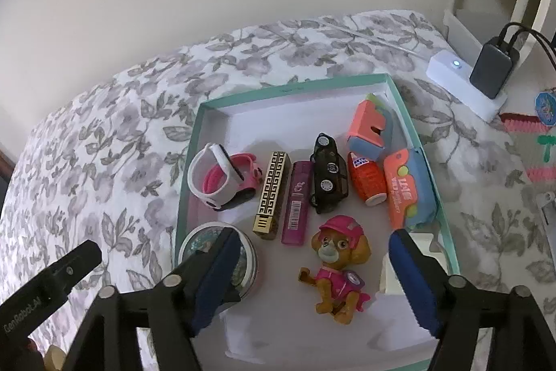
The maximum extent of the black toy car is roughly 69 mm.
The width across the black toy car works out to 30 mm.
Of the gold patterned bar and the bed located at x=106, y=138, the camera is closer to the gold patterned bar.
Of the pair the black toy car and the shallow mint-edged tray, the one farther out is the shallow mint-edged tray.
